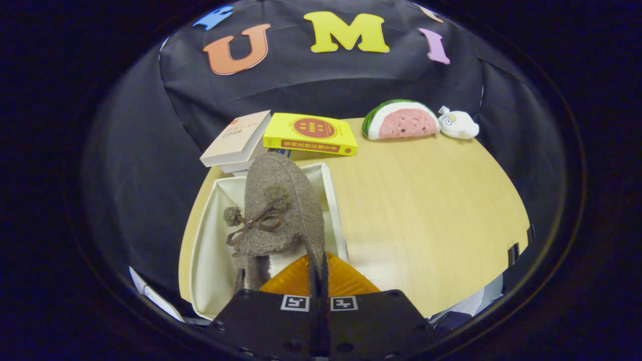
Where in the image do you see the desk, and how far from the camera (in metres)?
(426, 200), 0.332 metres

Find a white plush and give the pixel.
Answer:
(459,124)

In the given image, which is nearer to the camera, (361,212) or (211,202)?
(211,202)

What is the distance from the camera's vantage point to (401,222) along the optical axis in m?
0.305

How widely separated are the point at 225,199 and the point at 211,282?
0.179 m

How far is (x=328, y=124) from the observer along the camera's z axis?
511 mm

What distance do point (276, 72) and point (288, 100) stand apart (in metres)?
0.180

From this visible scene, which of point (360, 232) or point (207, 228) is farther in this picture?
point (360, 232)

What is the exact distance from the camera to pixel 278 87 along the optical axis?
59.5 centimetres

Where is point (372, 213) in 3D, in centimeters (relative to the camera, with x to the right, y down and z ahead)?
(10.1, 7.6, 33.1)

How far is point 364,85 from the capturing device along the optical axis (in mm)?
609

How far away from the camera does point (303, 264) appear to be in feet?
0.376

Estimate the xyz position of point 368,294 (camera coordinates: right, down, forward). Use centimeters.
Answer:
(2.4, 7.0, 6.5)

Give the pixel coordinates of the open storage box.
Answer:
[213,255]

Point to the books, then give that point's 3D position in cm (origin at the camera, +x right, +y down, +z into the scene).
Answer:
[281, 138], at (-12.1, -13.9, 41.1)

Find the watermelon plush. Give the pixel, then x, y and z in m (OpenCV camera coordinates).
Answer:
(400, 120), at (0.239, -0.230, 0.442)

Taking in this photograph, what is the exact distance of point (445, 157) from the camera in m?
0.424

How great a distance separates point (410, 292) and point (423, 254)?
9.2 centimetres

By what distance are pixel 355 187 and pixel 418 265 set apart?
25.3 centimetres

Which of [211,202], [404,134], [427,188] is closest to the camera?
[211,202]

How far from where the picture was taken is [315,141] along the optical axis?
42.8cm

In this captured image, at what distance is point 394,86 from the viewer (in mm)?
604
